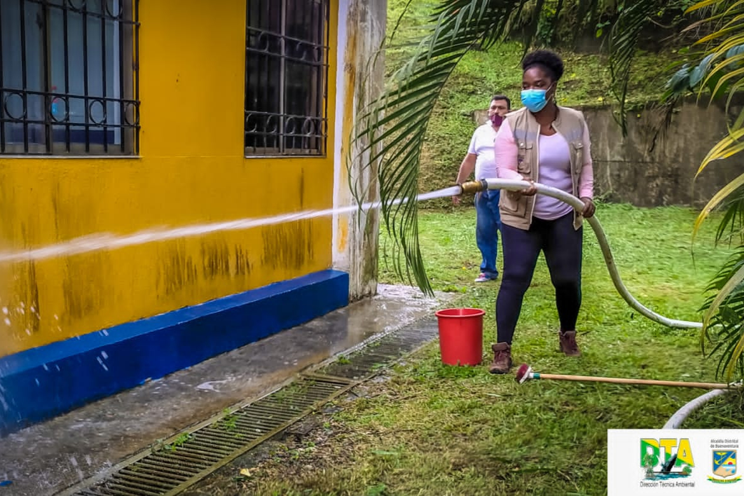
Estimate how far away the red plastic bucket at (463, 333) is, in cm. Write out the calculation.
Edge pixels: (460, 308), (460, 366)
Real size ≈ 34.0 cm
Size in pixels = 366 - 308 = 58 px
Focal length ≈ 800 px
Distance = focal length × real size / size in pixels = 800 × 34.0 / 58 = 469.0 cm
